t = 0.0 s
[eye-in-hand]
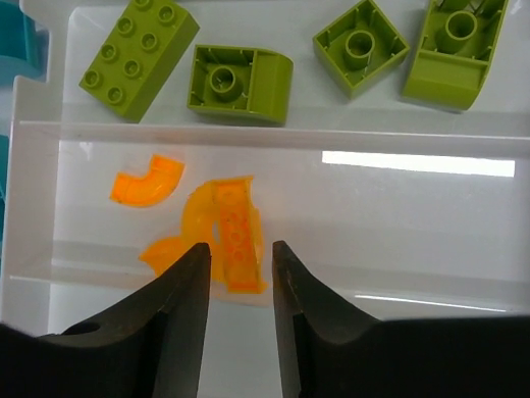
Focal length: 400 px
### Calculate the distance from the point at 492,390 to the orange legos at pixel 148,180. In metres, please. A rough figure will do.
0.20 metres.

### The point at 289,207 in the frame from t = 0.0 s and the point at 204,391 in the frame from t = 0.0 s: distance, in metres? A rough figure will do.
0.11 metres.

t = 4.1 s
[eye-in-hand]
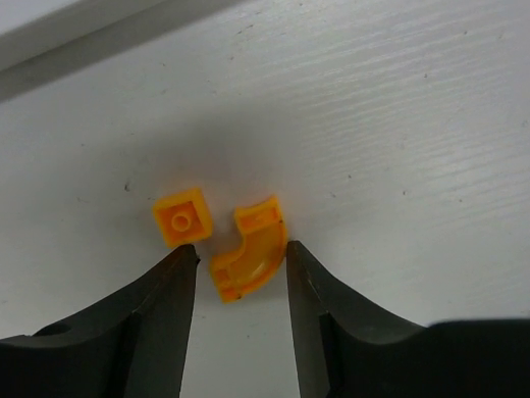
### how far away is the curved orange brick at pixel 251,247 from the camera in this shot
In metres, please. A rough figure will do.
0.15 metres.

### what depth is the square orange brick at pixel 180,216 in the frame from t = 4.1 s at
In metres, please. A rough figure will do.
0.14 metres.

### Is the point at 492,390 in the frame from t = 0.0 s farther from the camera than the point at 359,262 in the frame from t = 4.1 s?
No.

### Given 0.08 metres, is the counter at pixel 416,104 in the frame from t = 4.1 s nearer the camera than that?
No.

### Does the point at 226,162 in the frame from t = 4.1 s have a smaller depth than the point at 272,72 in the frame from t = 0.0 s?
Yes.

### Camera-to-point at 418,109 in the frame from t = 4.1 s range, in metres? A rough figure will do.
0.14 metres.

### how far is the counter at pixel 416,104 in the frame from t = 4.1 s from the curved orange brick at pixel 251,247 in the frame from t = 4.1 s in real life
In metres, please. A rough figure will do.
0.08 metres.

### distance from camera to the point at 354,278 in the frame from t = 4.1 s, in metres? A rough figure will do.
0.16 metres.

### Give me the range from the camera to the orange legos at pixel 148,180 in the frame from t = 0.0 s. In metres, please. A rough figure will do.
0.22 metres.

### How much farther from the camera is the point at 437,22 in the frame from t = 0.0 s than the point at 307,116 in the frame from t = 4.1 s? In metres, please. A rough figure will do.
0.05 metres.

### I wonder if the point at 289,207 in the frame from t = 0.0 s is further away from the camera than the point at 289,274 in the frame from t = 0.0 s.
Yes.

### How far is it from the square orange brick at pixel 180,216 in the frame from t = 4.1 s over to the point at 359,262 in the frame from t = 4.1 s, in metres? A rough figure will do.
0.07 metres.

